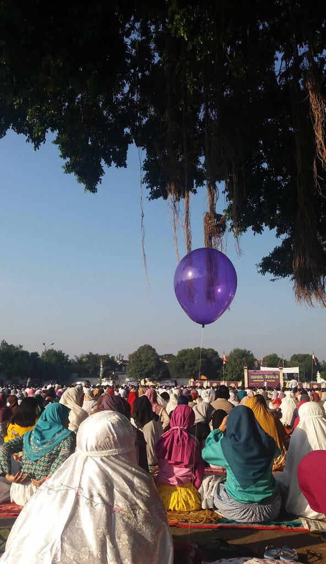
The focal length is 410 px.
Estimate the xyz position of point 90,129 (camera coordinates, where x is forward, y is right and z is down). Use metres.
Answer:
(6.79, -1.21, -2.56)

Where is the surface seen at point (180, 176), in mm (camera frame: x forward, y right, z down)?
(5992, 257, -1560)

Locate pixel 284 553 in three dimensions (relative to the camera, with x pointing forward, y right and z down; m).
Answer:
(2.64, 0.80, 1.77)

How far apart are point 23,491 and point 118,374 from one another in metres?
70.0

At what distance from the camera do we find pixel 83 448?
5.84 feet

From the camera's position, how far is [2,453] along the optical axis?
351 centimetres

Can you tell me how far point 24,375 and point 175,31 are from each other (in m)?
51.6

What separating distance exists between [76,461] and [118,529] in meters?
0.33

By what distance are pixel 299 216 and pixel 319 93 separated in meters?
1.68

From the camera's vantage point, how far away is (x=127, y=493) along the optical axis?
166 cm

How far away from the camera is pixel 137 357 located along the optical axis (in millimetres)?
58781

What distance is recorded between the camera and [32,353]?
53250 millimetres

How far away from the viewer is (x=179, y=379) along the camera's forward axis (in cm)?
5859

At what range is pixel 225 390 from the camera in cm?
891

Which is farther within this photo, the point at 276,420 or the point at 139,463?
the point at 276,420

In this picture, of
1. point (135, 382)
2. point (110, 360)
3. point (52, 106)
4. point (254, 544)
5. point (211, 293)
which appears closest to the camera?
point (254, 544)

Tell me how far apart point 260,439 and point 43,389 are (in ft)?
47.2

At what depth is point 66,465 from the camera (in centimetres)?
178

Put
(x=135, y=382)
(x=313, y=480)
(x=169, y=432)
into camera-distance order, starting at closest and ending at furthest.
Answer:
1. (x=313, y=480)
2. (x=169, y=432)
3. (x=135, y=382)

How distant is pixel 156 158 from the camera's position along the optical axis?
7.07 m

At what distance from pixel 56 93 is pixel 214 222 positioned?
291 centimetres

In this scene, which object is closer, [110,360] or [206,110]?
[206,110]

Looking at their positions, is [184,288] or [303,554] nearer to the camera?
[303,554]
